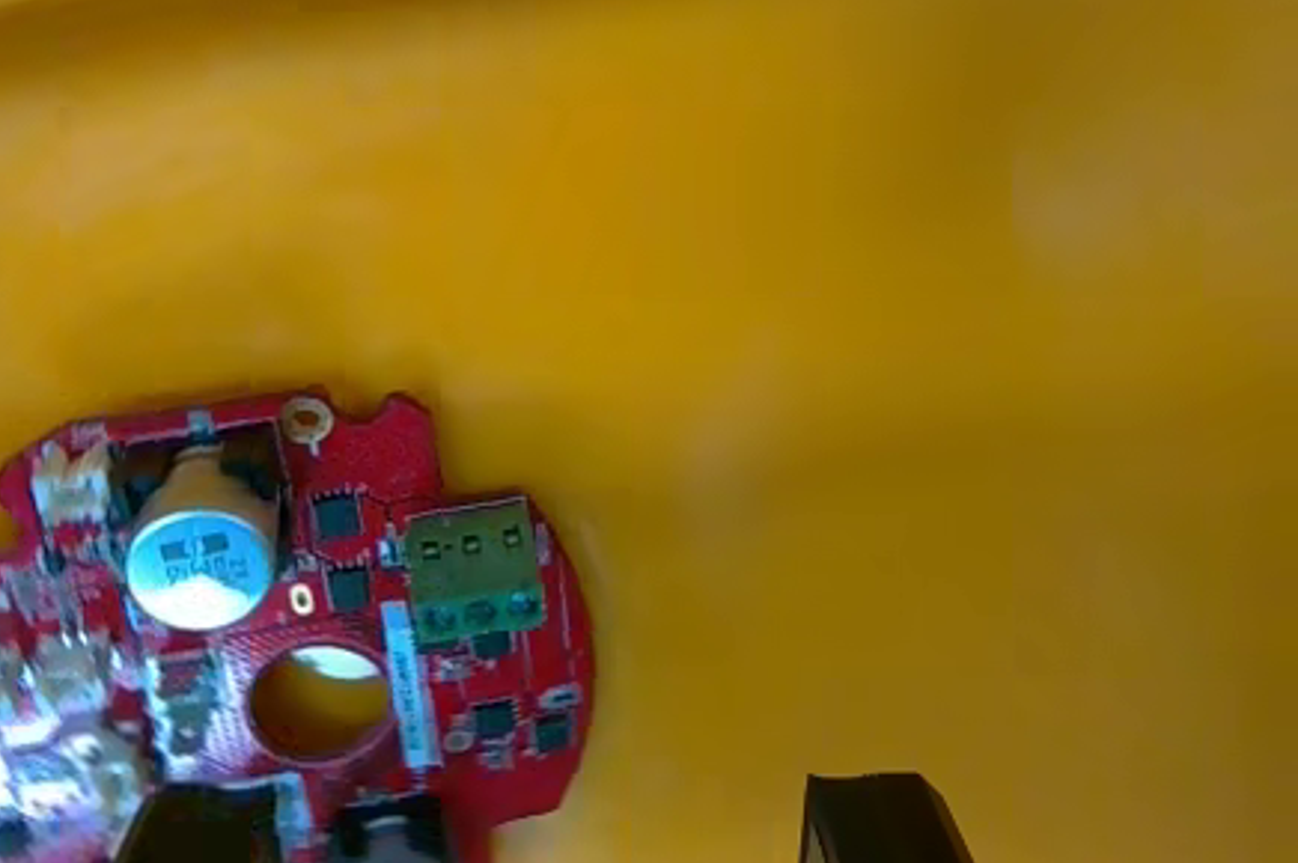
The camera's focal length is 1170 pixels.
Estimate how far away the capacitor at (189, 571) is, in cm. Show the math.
Physical span ~ 1.7 cm
Edge pixels: (155, 620), (248, 489)
Span in pixels = sqrt((248 - 155)**2 + (620 - 489)**2) = 161 px
Distance from the camera = focal length * physical span / span in pixels = 1170 * 1.7 / 161 = 12.4 cm
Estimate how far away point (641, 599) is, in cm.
15.9
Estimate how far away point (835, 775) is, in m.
0.169
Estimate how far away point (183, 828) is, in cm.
9.7
